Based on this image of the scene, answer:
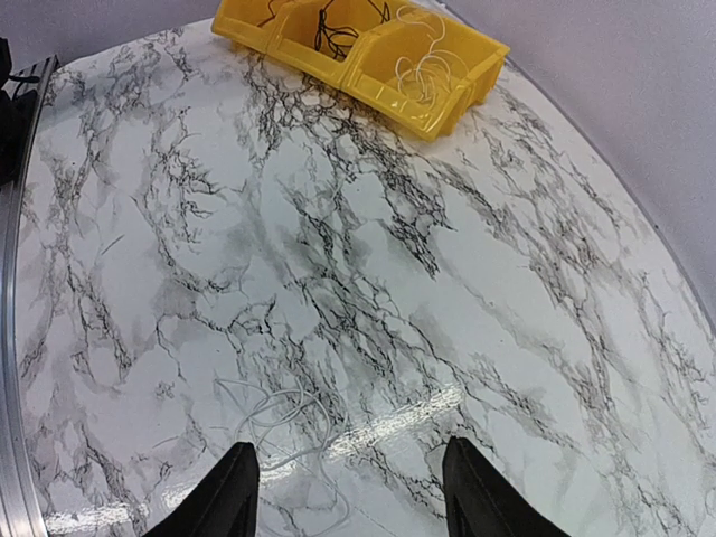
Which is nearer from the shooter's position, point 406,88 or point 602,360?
point 602,360

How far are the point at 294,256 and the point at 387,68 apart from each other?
269 millimetres

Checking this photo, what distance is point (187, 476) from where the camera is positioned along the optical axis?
0.231m

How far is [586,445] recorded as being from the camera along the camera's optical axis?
0.850 ft

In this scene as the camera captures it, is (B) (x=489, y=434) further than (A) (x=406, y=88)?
No

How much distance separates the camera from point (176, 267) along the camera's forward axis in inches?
12.15

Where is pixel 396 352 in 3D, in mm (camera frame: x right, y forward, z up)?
(37, 290, -67)

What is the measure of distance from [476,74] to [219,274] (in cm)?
31.9

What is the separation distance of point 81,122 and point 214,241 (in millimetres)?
290

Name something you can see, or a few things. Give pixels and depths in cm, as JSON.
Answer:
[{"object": "marble table", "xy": [336, 280], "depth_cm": 31.5}]

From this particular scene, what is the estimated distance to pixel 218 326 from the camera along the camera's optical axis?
0.946 feet

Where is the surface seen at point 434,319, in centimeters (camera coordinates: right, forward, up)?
(6.9, 30.6, -4.4)

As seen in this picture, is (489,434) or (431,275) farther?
(431,275)

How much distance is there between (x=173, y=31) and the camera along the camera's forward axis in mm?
503

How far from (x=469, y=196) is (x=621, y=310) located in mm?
200

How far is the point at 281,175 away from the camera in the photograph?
0.364 metres

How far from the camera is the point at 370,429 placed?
0.261 meters

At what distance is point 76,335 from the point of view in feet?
0.886
